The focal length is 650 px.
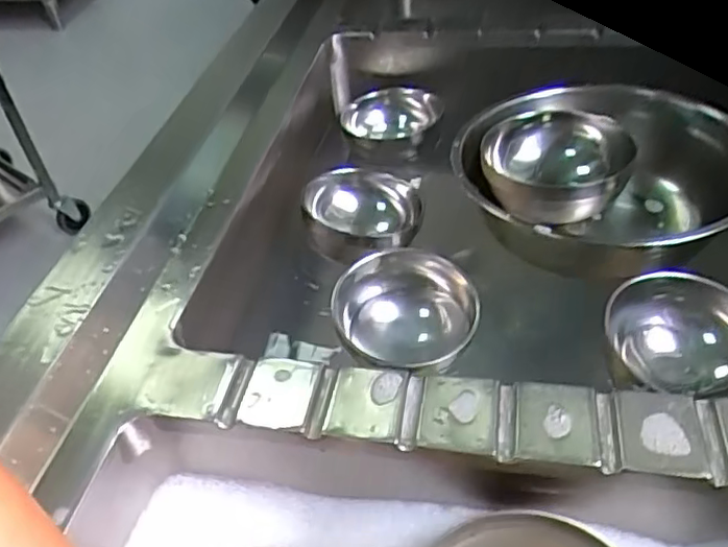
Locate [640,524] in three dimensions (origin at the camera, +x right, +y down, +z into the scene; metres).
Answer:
(0.166, 0.151, 0.393)

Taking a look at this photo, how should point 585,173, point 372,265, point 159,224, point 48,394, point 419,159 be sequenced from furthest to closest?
point 419,159, point 585,173, point 372,265, point 159,224, point 48,394

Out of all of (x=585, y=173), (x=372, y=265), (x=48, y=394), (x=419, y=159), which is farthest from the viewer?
(x=419, y=159)

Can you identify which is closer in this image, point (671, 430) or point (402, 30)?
point (671, 430)

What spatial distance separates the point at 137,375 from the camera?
1.380 ft

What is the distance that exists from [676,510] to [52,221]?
5.647ft

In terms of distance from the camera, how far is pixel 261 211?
60.0cm

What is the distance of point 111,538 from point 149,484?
0.120 ft

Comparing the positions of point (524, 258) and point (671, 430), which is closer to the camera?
point (671, 430)

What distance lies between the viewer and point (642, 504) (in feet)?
1.233

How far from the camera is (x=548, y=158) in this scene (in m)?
0.676

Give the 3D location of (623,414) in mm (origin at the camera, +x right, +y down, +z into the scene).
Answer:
(143, 78, 362)

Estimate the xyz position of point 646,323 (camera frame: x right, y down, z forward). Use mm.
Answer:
(224, 39, 518)

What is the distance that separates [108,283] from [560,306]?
401 millimetres

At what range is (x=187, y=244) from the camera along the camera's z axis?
1.652 ft

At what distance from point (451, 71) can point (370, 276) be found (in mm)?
394

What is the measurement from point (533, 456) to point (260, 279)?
0.357 metres

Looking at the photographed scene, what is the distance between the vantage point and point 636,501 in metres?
0.373

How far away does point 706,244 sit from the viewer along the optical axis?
573 millimetres

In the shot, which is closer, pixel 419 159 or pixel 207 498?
pixel 207 498

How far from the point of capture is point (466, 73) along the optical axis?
0.839 metres

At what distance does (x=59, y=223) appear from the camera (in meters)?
1.678

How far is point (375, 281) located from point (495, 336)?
0.631 feet
